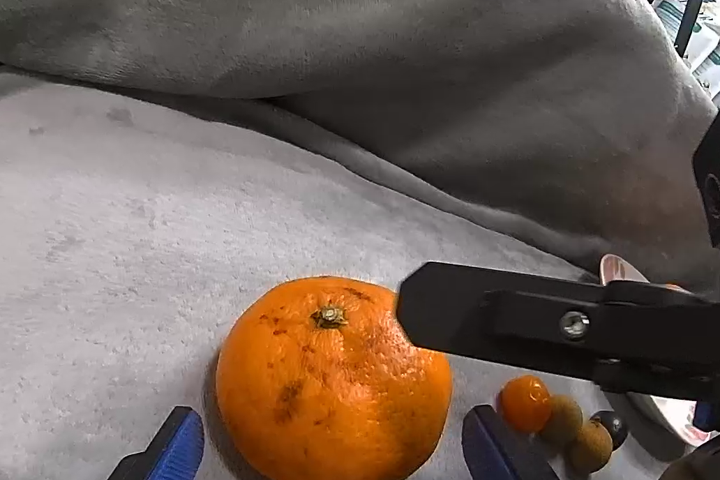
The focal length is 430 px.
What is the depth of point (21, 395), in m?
0.104
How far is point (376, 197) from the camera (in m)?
0.242
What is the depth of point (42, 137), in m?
0.158
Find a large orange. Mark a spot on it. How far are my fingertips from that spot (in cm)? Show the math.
Where the fingertips would meet: at (333, 409), depth ≈ 13.1 cm
Large orange: at (329, 402), depth ≈ 10.3 cm
Forward = object depth - fingertip depth = 10.3 - 13.1 = -2.8 cm
Right of the fingertips ≈ -0.1 cm
Down from the fingertips ≈ -0.9 cm
Distance = √(forward² + right² + down²) = √((-2.8)² + (-0.1)² + (-0.9)²) = 2.9 cm
